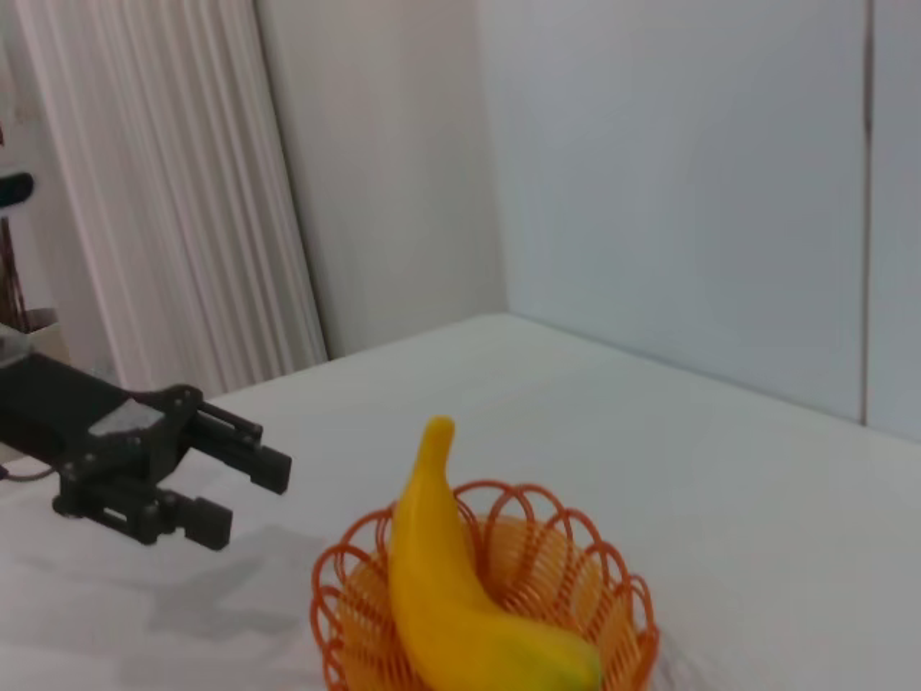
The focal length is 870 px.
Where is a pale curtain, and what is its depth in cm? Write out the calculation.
Pixel: (174, 189)
Opposite edges: (73, 207), (284, 161)
Span in the image = √((284 - 73)² + (207 - 161)²) = 216 px
Actual span ≈ 30.2 cm
Depth = focal length · actual span / span in the image = 870 · 30.2 / 216 = 121.6 cm
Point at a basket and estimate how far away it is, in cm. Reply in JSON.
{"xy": [619, 606], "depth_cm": 33.2}
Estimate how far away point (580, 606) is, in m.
0.348
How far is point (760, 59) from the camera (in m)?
0.494
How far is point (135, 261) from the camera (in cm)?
122.2
